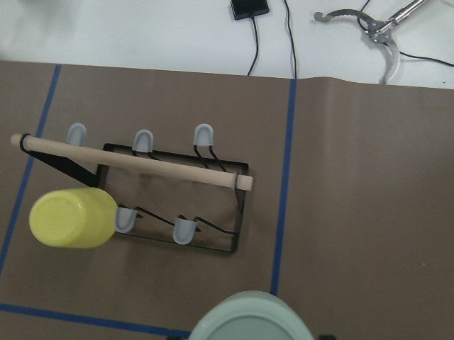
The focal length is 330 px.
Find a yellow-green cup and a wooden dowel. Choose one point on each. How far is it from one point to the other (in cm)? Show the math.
Yellow-green cup: at (72, 217), depth ~ 32.6 cm
Wooden dowel: at (150, 166), depth ~ 32.0 cm
Difference in the image plane ~ 9.4 cm
Depth difference = 32.6 - 32.0 = 0.6 cm
Total distance = sqrt(difference in the image plane**2 + depth difference**2) = sqrt(9.4**2 + 0.6**2) = 9.4 cm
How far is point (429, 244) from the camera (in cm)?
45.4
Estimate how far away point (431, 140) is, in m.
0.490
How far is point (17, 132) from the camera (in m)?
0.541
